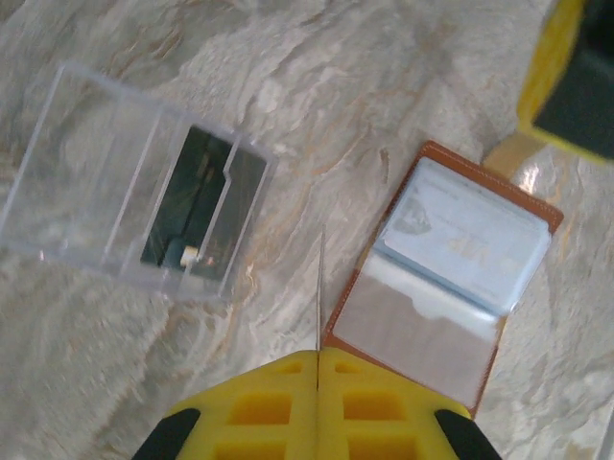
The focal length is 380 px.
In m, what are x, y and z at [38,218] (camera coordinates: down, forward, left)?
(-0.008, 0.262, 0.192)

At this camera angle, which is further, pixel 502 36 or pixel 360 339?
pixel 502 36

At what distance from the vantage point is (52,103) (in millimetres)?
263

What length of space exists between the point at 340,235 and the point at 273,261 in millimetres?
48

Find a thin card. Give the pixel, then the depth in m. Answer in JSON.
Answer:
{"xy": [318, 287], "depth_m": 0.255}

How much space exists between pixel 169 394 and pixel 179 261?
100 millimetres

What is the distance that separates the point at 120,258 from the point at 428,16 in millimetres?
270

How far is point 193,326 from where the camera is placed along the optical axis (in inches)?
10.11

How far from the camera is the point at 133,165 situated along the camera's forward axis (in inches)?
10.25

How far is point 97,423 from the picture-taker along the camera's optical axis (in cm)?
25.7

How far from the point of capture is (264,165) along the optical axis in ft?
0.81

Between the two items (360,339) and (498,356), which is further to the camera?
(498,356)

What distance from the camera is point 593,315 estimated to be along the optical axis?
24.9 cm

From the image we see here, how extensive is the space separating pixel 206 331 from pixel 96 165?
0.456 feet

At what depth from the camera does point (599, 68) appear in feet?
0.37

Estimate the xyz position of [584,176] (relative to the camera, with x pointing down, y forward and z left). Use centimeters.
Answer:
(-3.6, 25.1, -18.4)

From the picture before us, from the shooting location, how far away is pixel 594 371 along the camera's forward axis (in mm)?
248

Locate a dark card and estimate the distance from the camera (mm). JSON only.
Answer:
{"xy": [197, 211], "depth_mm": 226}

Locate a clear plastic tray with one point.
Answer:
[91, 163]
